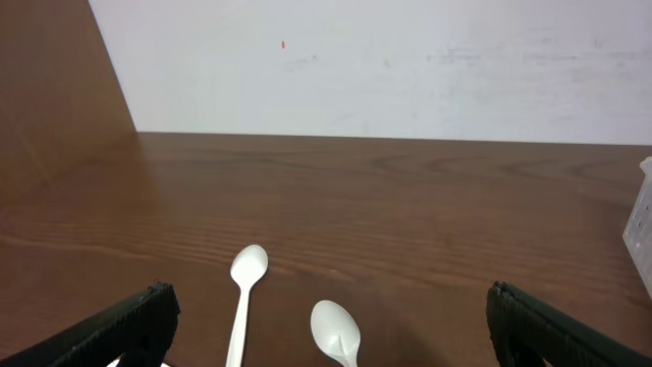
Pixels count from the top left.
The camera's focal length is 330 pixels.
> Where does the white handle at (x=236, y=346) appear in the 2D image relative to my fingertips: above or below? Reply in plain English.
In the 2D image, the white handle at (x=236, y=346) is below the fingertips.
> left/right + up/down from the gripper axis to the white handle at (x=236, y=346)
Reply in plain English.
Aligning the claw with the white handle at (x=236, y=346) in the tool frame takes 7.4cm to the left and 16.5cm down.
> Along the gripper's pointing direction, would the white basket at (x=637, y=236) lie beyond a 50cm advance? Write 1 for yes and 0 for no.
0
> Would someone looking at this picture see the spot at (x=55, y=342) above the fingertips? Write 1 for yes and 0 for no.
0.
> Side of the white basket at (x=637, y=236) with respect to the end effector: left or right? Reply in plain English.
Horizontally, the white basket at (x=637, y=236) is offset from the gripper to the right.
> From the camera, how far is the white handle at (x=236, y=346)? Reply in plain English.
Measured from the camera, the white handle at (x=236, y=346) is 26.8cm away.
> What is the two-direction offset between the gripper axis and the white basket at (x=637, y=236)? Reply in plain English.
To line the gripper up with the white basket at (x=637, y=236) in its own frame, it should move 30.9cm to the right and 11.8cm down.
